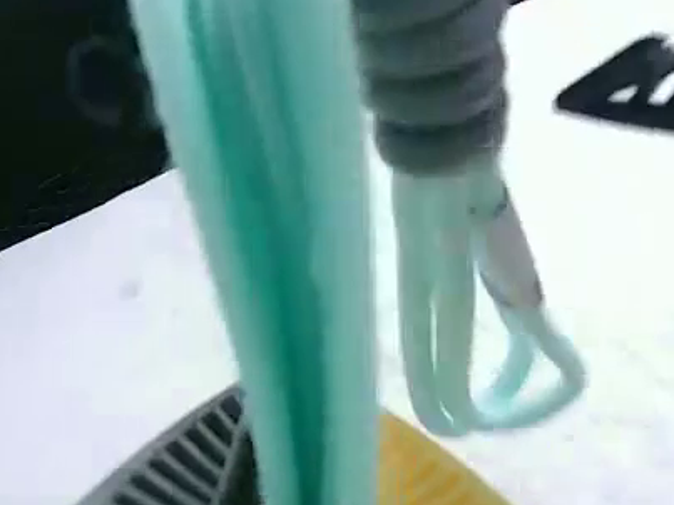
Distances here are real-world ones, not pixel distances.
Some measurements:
1. Length of the straight line joining the spot at (663, 9) and the spot at (561, 484)? Say it as you would aloud.
seventeen inches
2. Length of the straight line joining the spot at (71, 440) and the spot at (94, 261)? Say it as you would aloud.
six inches
3. Length of the straight line joining the spot at (524, 178) and the spot at (35, 372)? Say it as you would aloud.
twelve inches
4. Estimate the camera's range to the spot at (524, 178). Say it as you would aloud.
eighteen inches
